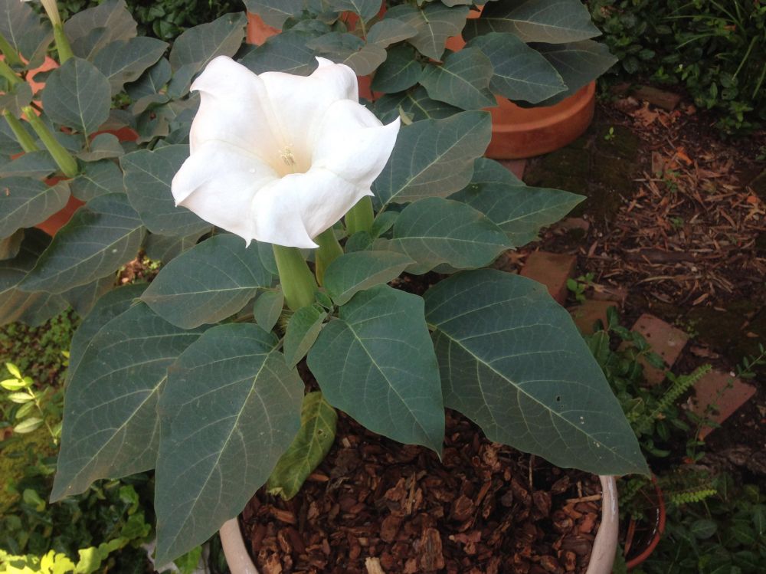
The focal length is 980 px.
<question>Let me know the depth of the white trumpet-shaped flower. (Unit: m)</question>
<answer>0.764 metres</answer>
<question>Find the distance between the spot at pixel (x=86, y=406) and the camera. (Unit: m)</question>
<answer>0.844 metres</answer>
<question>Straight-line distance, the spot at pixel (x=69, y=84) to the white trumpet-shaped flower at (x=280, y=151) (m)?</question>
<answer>0.330 metres</answer>
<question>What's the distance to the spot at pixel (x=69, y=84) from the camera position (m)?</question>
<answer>0.976 metres</answer>
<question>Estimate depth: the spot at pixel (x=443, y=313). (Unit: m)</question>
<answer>0.863 metres</answer>
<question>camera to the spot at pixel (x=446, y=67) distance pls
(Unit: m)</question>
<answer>0.995 metres</answer>
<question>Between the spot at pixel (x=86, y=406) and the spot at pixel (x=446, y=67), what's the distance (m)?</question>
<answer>0.482 metres</answer>
